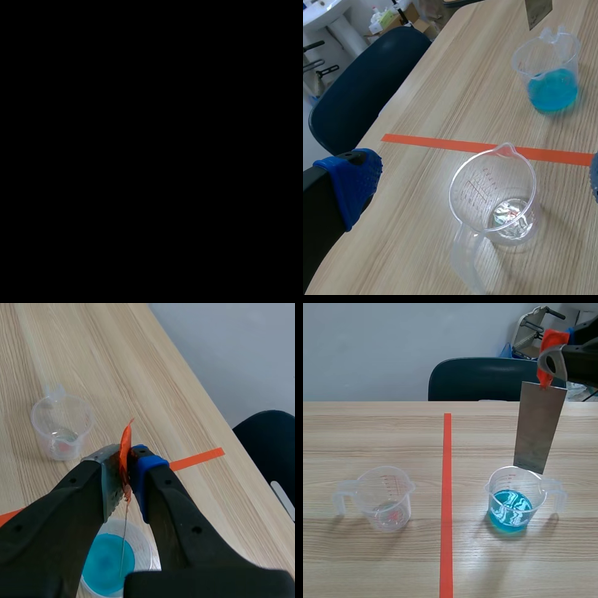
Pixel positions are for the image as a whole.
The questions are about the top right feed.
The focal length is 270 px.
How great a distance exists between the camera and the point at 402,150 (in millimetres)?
509

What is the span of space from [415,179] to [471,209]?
15.6 cm

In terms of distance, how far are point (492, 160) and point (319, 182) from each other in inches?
9.33

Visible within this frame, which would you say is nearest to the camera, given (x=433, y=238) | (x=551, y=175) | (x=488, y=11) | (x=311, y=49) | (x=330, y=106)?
(x=551, y=175)

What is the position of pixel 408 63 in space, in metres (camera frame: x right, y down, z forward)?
(-0.118, -0.236, 0.750)

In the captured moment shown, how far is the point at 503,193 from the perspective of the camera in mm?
345

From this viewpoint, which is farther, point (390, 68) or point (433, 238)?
point (390, 68)

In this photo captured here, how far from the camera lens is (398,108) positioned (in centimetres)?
61.0

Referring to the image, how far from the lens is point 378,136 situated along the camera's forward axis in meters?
0.575

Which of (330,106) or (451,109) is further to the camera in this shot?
(330,106)

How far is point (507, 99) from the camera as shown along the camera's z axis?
46.7 cm

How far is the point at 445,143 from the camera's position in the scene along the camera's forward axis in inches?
18.47

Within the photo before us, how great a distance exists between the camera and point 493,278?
0.293 m

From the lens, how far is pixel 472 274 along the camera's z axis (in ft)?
0.867

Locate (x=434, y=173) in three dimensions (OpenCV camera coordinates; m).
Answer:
(-0.025, 0.043, 0.435)

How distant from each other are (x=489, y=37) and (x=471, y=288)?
55.3cm

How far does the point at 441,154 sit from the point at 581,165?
0.224 meters
